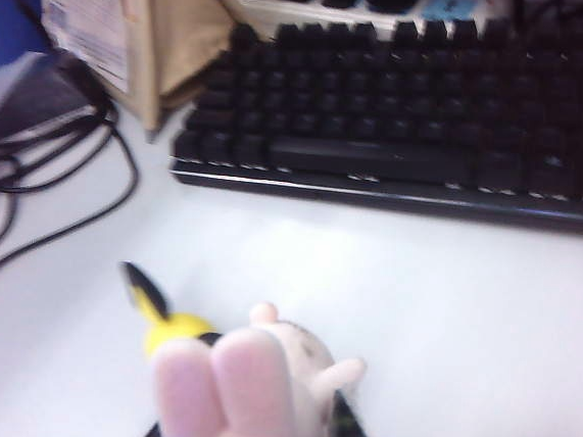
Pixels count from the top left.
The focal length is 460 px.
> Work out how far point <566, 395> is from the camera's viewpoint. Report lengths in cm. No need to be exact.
about 20 cm
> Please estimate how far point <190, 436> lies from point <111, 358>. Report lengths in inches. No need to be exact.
about 8 in
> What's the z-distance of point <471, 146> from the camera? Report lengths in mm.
about 242 mm
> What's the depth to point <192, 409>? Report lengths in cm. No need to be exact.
about 7 cm
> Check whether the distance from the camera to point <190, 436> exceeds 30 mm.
yes
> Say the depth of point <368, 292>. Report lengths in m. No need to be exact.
about 0.24 m
